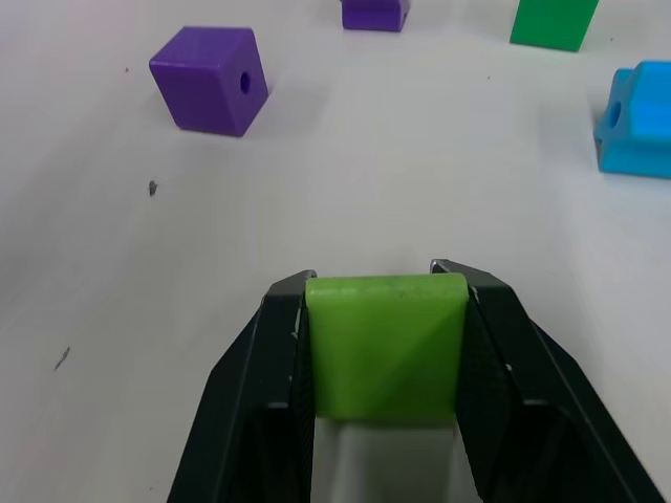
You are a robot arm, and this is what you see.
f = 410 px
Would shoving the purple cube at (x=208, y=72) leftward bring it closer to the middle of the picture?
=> No
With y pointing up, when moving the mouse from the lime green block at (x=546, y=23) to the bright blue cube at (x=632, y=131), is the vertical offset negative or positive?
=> Negative
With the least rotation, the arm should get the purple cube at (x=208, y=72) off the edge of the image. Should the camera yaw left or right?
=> Right
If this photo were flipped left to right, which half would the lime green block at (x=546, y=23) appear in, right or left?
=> Left
